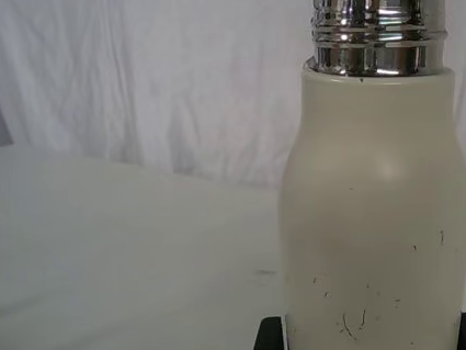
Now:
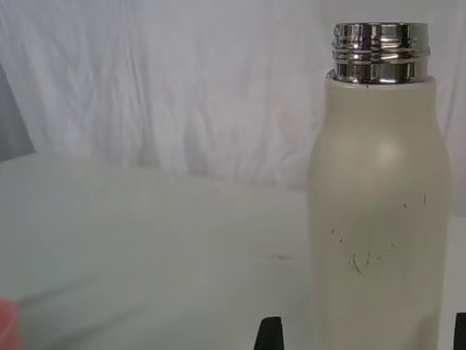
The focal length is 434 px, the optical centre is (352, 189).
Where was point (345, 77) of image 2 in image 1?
[330, 67]
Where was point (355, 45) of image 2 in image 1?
[343, 21]
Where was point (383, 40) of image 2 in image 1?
[382, 12]
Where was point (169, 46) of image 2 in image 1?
[153, 32]
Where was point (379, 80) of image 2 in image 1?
[376, 71]
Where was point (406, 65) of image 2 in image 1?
[413, 50]
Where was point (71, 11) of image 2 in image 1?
out of view
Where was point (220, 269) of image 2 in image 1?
[195, 284]
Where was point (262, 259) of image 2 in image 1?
[243, 273]
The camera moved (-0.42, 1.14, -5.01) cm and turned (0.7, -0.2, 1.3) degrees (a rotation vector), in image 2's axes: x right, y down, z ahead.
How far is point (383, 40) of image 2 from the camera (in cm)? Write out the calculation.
In image 1: (382, 12)
Lens distortion: small
Without the rotation = (382, 12) rotated by (-0.7, 0.2, -1.3) degrees = (379, 17)
Shift in y = 17 - 40 = -23 px
Pixels from centre = 17 - 189 = -172 px
Depth = (focal length × move down - pixels from centre × move ahead) / shift = (434 × 1.14 - (-172) × (-5.01)) / (-23) = (494.76 - 861.72) / (-23) = -366.96 / (-23) = 16.0 cm
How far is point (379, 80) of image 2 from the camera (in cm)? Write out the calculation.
In image 1: (376, 71)
Lens distortion: small
Without the rotation = (376, 71) rotated by (-0.7, 0.2, -1.3) degrees = (375, 76)
Shift in x = 375 - 379 = -4 px, too small to triangulate
Estimated depth ≈ 16.6 cm
